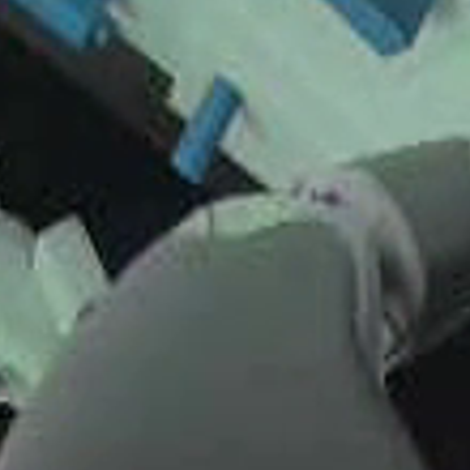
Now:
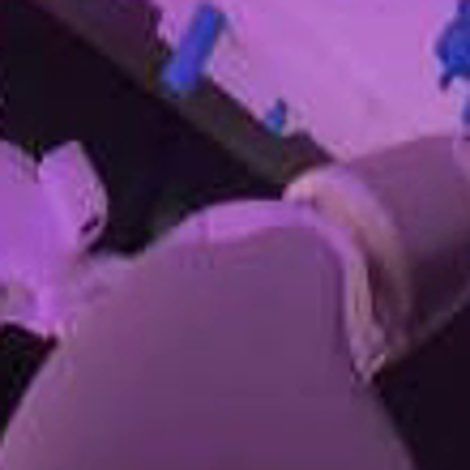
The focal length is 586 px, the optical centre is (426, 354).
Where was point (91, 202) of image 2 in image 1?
[89, 286]
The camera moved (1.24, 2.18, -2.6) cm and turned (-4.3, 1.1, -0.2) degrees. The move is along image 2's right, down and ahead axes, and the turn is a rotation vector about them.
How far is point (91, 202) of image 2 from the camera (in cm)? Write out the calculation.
In image 1: (89, 286)
Lens distortion: too large to triangulate
Depth ≈ 30.5 cm
